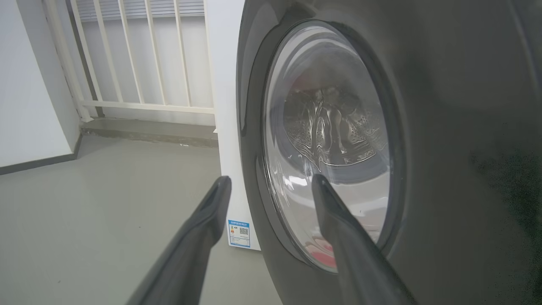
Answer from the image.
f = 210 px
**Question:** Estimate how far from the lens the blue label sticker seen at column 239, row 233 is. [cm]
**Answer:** approx. 61.5 centimetres

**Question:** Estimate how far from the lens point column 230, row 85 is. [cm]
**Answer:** approx. 42.3 centimetres

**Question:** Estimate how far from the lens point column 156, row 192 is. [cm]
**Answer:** approx. 90.3 centimetres

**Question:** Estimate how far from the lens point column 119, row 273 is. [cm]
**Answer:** approx. 57.3 centimetres

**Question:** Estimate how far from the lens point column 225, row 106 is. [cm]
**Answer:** approx. 44.8 centimetres

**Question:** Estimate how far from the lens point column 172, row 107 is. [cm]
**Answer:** approx. 129.3 centimetres

